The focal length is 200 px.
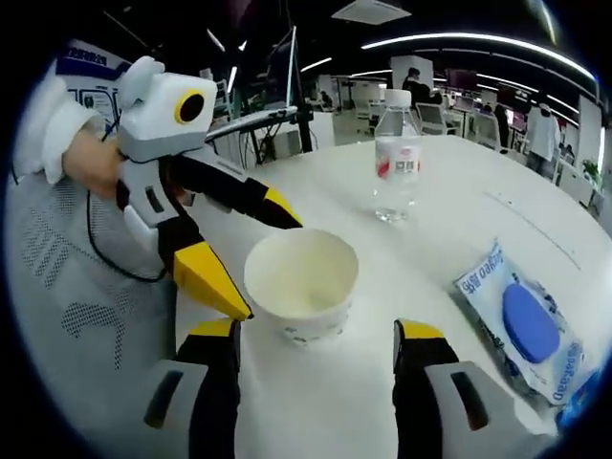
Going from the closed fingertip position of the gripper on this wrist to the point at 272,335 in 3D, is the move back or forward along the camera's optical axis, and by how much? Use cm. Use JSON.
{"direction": "forward", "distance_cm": 3.1}

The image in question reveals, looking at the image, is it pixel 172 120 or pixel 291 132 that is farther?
pixel 291 132

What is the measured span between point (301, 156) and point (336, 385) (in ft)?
1.836

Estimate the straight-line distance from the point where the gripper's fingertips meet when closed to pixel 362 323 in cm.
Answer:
4.9

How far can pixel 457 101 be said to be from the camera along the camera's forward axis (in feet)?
7.012

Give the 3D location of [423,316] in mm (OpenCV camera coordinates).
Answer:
(98, 77, 152)

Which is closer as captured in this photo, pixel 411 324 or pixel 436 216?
pixel 411 324

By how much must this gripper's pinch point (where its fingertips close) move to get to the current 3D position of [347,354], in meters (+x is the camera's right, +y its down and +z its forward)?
(0.015, 0.042, 0.011)

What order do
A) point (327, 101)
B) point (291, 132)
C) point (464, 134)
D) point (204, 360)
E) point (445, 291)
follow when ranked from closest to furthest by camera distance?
point (204, 360)
point (445, 291)
point (291, 132)
point (464, 134)
point (327, 101)

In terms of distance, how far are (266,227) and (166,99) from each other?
0.742ft

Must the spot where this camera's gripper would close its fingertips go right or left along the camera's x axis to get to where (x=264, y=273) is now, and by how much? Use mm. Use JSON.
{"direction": "left", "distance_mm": 44}

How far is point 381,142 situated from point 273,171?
33.0 centimetres

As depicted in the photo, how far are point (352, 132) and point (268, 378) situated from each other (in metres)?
5.031

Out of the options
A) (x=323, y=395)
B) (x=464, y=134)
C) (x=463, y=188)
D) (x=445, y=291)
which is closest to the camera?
(x=323, y=395)

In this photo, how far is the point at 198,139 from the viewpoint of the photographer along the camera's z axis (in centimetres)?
13.8

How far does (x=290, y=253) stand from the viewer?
0.451ft

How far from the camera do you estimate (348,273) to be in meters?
0.115

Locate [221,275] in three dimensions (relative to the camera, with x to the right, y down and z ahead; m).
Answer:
(-0.047, 0.022, 0.092)

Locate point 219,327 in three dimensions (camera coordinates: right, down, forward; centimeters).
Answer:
(-5.0, 5.0, 8.8)

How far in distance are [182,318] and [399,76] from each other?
256.26 inches

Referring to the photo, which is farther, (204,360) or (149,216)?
(149,216)

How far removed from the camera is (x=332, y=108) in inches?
198.81

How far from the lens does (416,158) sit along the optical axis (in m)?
0.206

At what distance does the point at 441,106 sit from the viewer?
187.1 centimetres

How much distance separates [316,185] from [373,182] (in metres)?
0.111

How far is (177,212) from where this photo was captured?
97 millimetres

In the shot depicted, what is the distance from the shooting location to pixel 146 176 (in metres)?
0.094
